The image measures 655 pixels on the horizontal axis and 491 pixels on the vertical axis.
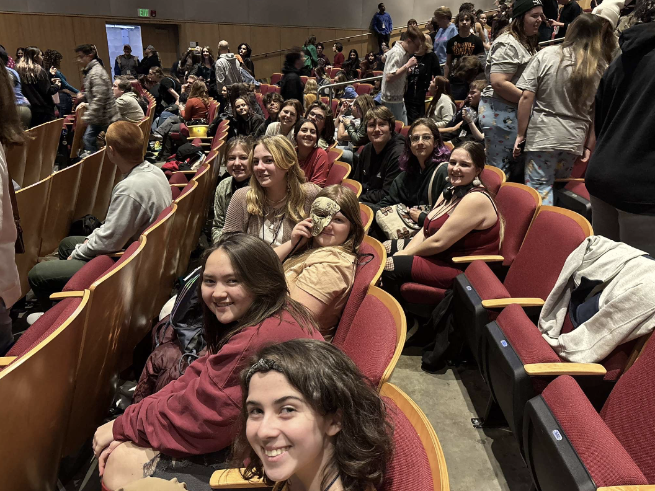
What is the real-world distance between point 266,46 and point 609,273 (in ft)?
44.1

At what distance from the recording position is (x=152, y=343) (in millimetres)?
1961

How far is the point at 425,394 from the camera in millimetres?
2113

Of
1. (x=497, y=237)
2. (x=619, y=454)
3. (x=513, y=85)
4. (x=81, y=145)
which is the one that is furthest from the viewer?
(x=81, y=145)

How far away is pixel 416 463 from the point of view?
0.93 m

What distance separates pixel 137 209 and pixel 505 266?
1.87m

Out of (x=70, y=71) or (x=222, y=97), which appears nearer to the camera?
(x=222, y=97)

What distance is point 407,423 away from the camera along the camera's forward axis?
1.01 meters

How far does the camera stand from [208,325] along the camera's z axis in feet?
4.63

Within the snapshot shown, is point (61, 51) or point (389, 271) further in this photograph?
point (61, 51)

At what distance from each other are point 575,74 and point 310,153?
5.89 ft

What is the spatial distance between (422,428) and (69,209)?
307cm

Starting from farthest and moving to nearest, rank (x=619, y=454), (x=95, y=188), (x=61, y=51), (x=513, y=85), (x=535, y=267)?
(x=61, y=51) > (x=95, y=188) > (x=513, y=85) > (x=535, y=267) > (x=619, y=454)

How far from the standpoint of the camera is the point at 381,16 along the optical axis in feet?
42.2

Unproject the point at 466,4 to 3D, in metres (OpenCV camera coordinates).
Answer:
(1.58, -2.74, 5.37)

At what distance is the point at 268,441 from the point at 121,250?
1.82 meters

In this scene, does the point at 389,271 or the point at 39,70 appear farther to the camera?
the point at 39,70

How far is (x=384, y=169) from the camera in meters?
3.61

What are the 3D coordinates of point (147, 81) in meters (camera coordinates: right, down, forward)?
(-3.55, -3.24, 9.35)

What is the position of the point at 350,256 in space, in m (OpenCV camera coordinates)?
(0.09, 0.05, 1.87)

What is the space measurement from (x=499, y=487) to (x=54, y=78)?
843 centimetres

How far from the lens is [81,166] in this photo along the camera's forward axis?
132 inches

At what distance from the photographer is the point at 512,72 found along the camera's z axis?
296 cm
